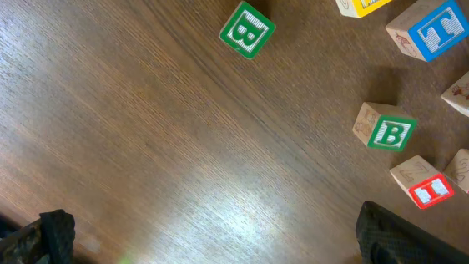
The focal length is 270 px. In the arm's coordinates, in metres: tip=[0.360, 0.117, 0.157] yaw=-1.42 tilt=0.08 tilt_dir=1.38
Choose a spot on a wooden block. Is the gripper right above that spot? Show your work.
Wooden block: at (430, 27)
Where the gripper would land: (221, 89)
Gap right in the image ≈ 0.141 m
Gap up in the image ≈ 0.057 m
Image right, in the arm's axes = (cos(yaw), sin(yaw)) = (cos(-1.42), sin(-1.42)) = (0.150, -0.989)
Image up, in the arm's axes = (-sin(yaw), cos(yaw)) = (0.989, 0.150)
Move = gap right × image right + gap up × image up = 0.141 × (0.150, -0.989) + 0.057 × (0.989, 0.150) = (0.078, -0.131) m
Goal = tip + move = (0.360, 0.117) + (0.078, -0.131) = (0.438, -0.014) m
Length of the move = √(0.078² + (-0.131)²) = 0.152 m
Lined up (within 0.02 m)? 0.152 ≥ 0.02, so no
